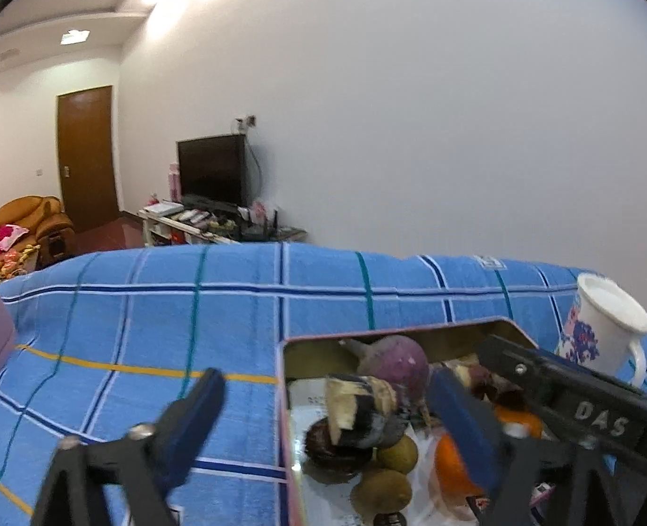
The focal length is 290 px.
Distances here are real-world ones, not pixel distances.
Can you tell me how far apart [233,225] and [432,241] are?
1.02 m

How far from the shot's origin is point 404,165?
1.14m

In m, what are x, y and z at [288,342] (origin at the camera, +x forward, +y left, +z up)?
(0.182, 0.023, -0.051)

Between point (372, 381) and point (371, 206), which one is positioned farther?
point (371, 206)

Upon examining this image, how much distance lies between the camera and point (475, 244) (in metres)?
1.06

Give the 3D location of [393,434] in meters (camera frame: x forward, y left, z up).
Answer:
(0.125, -0.036, -0.087)

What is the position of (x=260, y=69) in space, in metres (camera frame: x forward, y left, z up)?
(1.402, 0.372, 1.159)

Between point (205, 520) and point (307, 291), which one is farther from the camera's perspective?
point (307, 291)

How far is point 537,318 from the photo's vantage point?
250 mm

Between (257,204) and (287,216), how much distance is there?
0.612ft

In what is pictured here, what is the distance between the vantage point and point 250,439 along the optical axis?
157 millimetres

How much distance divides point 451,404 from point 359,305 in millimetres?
166

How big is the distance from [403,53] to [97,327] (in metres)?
1.34

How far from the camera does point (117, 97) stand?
279.3 centimetres

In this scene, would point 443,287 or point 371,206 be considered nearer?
point 443,287

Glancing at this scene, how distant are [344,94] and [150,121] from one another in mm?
2295

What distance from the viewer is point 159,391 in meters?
0.18

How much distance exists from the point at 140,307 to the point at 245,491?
19.2cm

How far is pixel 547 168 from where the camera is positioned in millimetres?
784

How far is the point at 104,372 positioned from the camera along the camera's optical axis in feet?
0.61

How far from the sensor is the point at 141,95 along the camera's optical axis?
2353 mm

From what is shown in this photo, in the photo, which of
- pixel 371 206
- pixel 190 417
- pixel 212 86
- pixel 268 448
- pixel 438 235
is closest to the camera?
pixel 190 417

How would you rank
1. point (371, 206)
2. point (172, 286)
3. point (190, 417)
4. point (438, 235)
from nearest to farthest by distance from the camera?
point (190, 417)
point (172, 286)
point (438, 235)
point (371, 206)
